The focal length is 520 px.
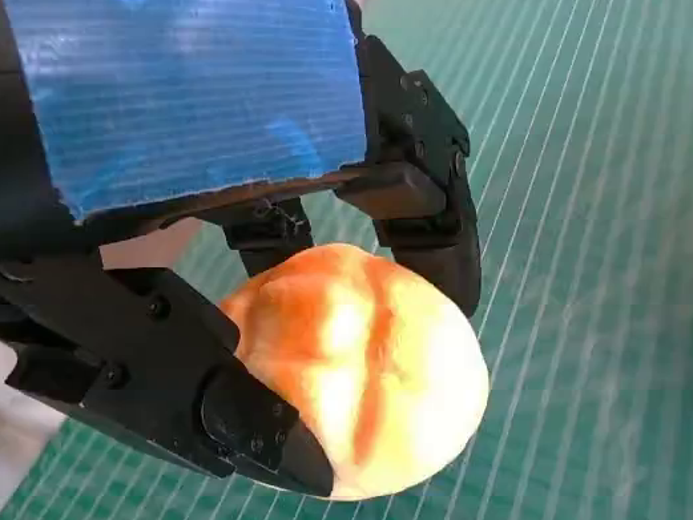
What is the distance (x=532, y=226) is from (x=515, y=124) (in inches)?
2.60

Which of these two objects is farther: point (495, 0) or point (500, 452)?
point (495, 0)

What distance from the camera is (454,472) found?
17.2cm

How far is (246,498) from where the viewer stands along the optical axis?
0.608 feet

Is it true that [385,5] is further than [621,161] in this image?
Yes

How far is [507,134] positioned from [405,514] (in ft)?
0.59

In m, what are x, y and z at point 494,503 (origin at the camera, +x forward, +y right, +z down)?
(0.163, 0.047, 0.078)

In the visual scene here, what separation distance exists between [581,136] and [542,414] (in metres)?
0.14

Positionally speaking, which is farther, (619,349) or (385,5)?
(385,5)

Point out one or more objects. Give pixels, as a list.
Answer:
- roll (361, 370)

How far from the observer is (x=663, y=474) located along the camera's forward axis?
156mm

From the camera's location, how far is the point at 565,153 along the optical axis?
24.0 centimetres

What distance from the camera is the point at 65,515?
7.83 inches

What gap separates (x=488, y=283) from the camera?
210mm

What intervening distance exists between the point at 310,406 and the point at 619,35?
0.28 m

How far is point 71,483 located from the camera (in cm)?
20.6

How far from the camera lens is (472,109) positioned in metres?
0.27

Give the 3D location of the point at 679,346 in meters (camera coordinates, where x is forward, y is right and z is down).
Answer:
(0.177, 0.115, 0.030)
